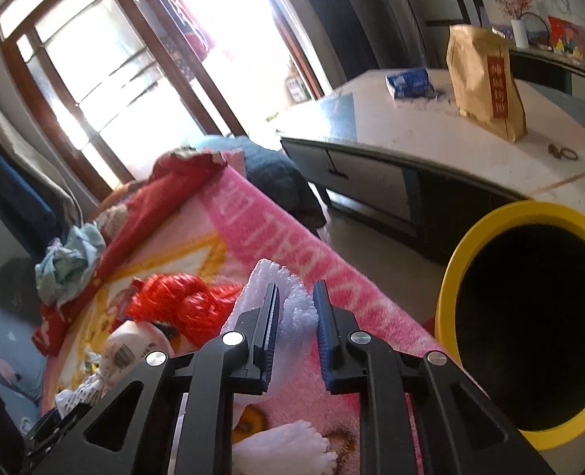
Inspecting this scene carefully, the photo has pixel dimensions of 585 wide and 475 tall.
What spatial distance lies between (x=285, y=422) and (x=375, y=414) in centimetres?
13.3

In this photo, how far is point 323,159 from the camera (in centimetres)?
82.9

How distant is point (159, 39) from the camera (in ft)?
3.25

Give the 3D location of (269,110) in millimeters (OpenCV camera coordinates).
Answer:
(-264, -1454, 2604)

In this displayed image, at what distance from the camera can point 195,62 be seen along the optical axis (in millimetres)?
1220

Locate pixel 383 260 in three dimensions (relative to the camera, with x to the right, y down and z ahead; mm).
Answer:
(327, 82, 858)

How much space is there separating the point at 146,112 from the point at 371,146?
55.80 inches

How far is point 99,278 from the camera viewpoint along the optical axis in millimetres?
442

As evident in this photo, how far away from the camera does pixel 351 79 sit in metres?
1.48

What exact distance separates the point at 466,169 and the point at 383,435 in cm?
49.6

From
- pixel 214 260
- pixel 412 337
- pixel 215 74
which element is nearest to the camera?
pixel 412 337

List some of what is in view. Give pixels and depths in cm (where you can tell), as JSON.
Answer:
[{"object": "low table", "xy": [373, 117], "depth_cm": 67.6}, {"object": "brown paper bag", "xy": [482, 80]}, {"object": "small blue packet", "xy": [410, 80], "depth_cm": 65.6}, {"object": "white foam net", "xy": [299, 311]}, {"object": "yellow-rimmed bin", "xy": [454, 258], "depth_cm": 21.4}]

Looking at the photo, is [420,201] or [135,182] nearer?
[420,201]

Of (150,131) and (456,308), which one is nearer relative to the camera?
(456,308)

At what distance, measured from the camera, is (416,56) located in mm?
1374

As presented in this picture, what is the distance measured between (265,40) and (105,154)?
1.83 meters

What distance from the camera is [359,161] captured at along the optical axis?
667 mm

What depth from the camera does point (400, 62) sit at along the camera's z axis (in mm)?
1494
